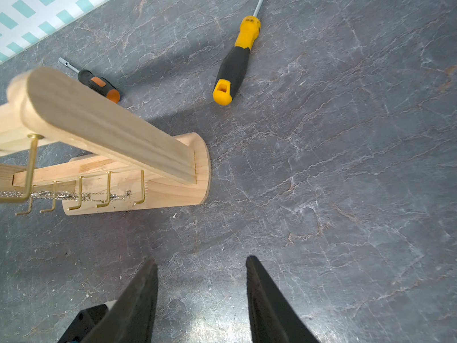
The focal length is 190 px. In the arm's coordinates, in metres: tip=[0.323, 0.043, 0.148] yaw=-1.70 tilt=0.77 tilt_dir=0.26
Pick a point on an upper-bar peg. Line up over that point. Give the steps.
Upper-bar peg: at (34, 148)
Spot straight below the gripper: (242, 241)
Error right in the image: about -0.082 m
Error up in the image: about 0.059 m
Image right, in the arm's axes = (cos(yaw), sin(yaw)) = (cos(-1.70), sin(-1.70)) = (-0.129, -0.992)
Image up, in the arm's axes = (-sin(yaw), cos(yaw)) = (0.992, -0.129)
Move = error right * image right + error up * image up = -0.082 * (-0.129, -0.992) + 0.059 * (0.992, -0.129) = (0.069, 0.074) m
Goal = tip + move = (0.323, 0.043) + (0.069, 0.074) = (0.392, 0.117) m
Length of the move = sqrt(0.069^2 + 0.074^2) = 0.101 m
Lined up to begin with (within 0.02 m)? 0.101 >= 0.02, so no
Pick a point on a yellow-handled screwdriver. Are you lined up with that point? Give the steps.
Yellow-handled screwdriver: at (232, 70)
Spot straight below the gripper: (242, 241)
Error right in the image: about 0.001 m
Error up in the image: about 0.190 m
Image right, in the arm's axes = (cos(yaw), sin(yaw)) = (cos(-1.70), sin(-1.70)) = (-0.129, -0.992)
Image up, in the arm's axes = (-sin(yaw), cos(yaw)) = (0.992, -0.129)
Move = error right * image right + error up * image up = 0.001 * (-0.129, -0.992) + 0.190 * (0.992, -0.129) = (0.188, -0.026) m
Goal = tip + move = (0.323, 0.043) + (0.188, -0.026) = (0.511, 0.017) m
Length of the move = sqrt(0.188^2 + (-0.026)^2) = 0.190 m
Lined up (within 0.02 m)? 0.190 >= 0.02, so no
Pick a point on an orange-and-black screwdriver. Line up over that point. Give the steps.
Orange-and-black screwdriver: at (95, 82)
Spot straight below the gripper: (242, 241)
Error right in the image: about -0.220 m
Error up in the image: about 0.220 m
Image right, in the arm's axes = (cos(yaw), sin(yaw)) = (cos(-1.70), sin(-1.70)) = (-0.129, -0.992)
Image up, in the arm's axes = (-sin(yaw), cos(yaw)) = (0.992, -0.129)
Move = error right * image right + error up * image up = -0.220 * (-0.129, -0.992) + 0.220 * (0.992, -0.129) = (0.247, 0.190) m
Goal = tip + move = (0.323, 0.043) + (0.247, 0.190) = (0.570, 0.233) m
Length of the move = sqrt(0.247^2 + 0.190^2) = 0.312 m
Lined up to begin with (within 0.02 m)? 0.312 >= 0.02, so no
